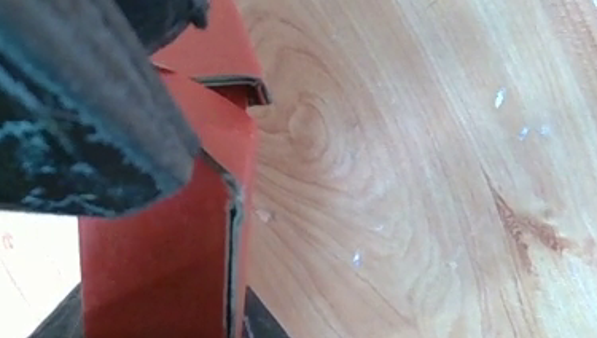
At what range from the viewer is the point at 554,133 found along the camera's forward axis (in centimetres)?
18.6

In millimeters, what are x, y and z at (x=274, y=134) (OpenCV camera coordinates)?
(-7, -9, 184)

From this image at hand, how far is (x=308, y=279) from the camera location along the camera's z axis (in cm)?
19.6

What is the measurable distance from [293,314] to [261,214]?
1.25 inches

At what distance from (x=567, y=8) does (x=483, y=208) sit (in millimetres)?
51

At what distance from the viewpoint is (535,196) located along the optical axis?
19.0 centimetres

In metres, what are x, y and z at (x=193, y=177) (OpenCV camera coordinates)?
(-0.013, 0.001, 0.083)

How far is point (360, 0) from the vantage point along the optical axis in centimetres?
17.5

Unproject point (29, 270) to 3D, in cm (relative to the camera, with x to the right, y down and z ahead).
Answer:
(-8.0, 3.0, 19.3)

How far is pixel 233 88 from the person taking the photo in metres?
0.090

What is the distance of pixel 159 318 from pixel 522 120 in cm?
12.2

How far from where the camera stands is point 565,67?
0.596ft

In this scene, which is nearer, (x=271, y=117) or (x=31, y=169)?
(x=31, y=169)

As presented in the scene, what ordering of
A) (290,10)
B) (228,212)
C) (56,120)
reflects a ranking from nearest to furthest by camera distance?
(56,120), (228,212), (290,10)

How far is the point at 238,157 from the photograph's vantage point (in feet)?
0.275

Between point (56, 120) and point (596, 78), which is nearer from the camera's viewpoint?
point (56, 120)

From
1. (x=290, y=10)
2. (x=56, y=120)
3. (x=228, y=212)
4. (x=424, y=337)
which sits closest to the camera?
(x=56, y=120)

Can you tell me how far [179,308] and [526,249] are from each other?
0.127 meters

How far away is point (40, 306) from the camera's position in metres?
0.197

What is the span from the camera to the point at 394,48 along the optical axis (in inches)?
7.05

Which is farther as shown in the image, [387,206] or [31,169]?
[387,206]

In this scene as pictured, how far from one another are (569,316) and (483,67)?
0.073 meters

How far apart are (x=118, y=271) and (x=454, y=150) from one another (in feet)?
0.384
